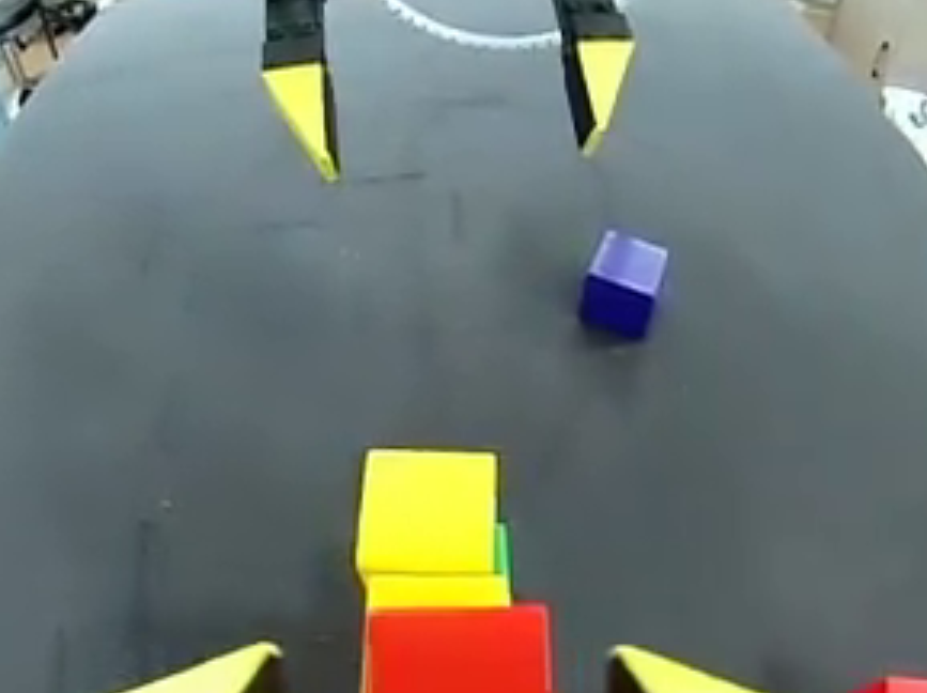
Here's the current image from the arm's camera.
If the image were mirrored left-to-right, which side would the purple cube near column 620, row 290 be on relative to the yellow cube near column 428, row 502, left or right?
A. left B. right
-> A. left
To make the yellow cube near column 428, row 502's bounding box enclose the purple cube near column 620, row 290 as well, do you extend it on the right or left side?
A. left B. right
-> B. right
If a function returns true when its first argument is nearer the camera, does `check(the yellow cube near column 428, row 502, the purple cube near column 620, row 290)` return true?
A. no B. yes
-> B. yes
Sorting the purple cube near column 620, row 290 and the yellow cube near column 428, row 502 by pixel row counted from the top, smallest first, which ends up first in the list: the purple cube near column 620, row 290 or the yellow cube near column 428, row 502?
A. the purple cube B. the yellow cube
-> A. the purple cube
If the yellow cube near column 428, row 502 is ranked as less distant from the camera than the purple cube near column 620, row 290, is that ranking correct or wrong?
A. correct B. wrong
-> A. correct
